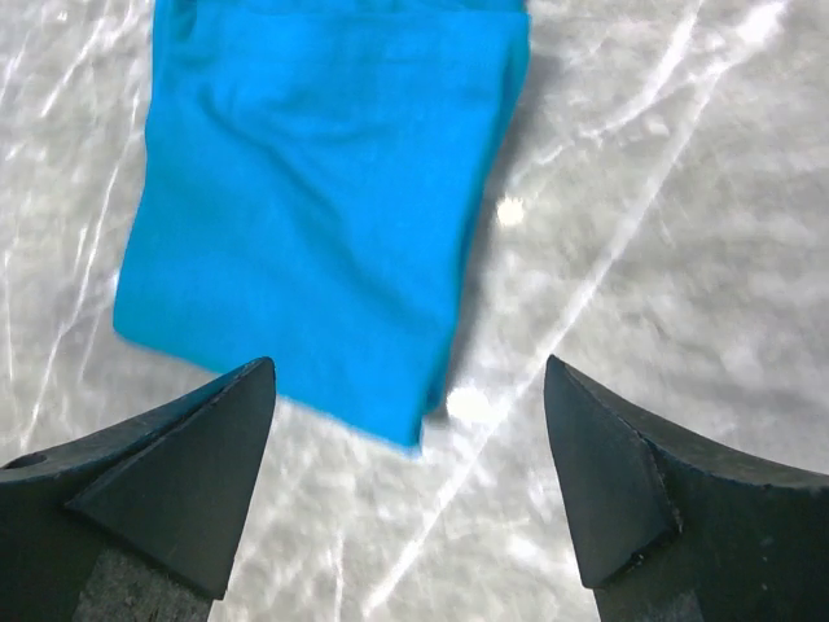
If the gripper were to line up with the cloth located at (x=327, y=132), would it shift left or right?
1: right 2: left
2
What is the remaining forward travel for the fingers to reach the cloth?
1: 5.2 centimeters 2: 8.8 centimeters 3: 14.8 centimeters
3
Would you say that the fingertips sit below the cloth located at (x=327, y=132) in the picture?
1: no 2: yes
2
